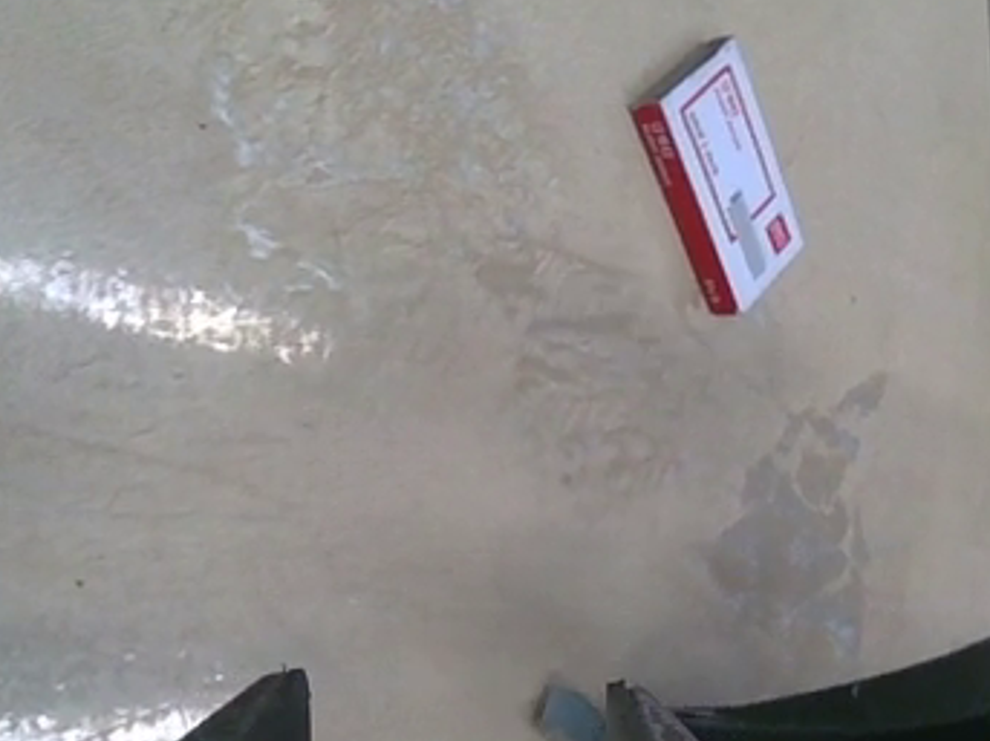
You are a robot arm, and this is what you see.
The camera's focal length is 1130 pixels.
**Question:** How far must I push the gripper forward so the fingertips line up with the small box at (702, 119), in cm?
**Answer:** I'd say 20.8 cm.

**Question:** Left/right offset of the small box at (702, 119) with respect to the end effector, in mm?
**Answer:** Estimate: 61 mm to the right.

